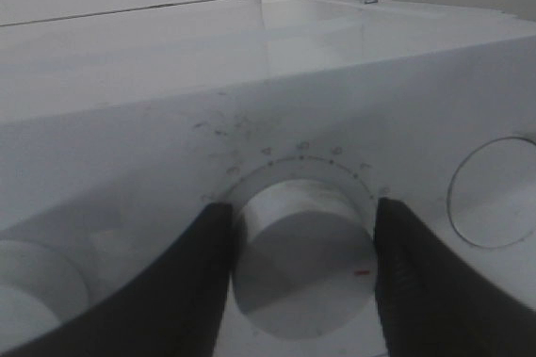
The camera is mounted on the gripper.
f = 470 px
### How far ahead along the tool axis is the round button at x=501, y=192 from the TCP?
1.9 centimetres

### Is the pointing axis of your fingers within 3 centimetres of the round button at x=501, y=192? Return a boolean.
false

